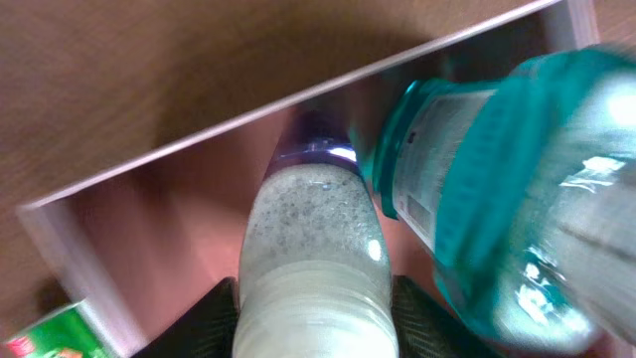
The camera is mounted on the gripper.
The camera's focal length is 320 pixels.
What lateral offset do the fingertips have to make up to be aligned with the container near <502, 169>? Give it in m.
right: 0.05

